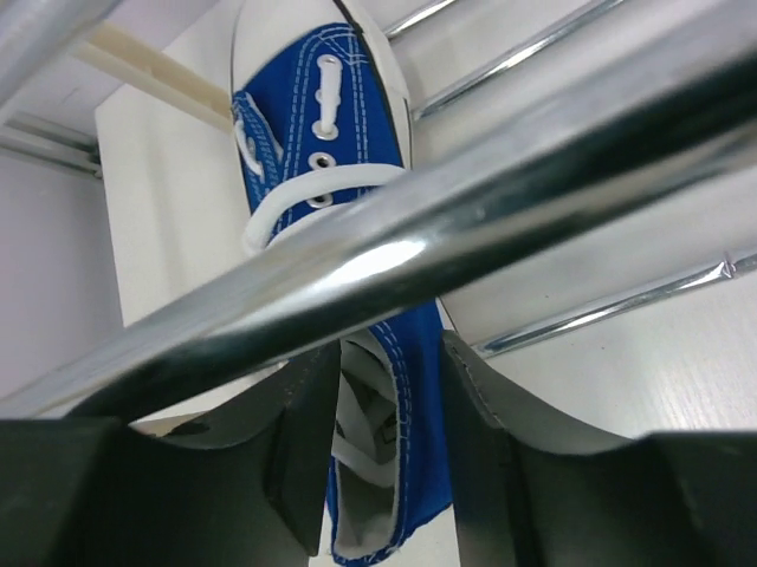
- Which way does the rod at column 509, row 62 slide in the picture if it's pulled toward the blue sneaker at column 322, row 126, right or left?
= left
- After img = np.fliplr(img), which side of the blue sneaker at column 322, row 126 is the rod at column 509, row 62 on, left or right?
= left
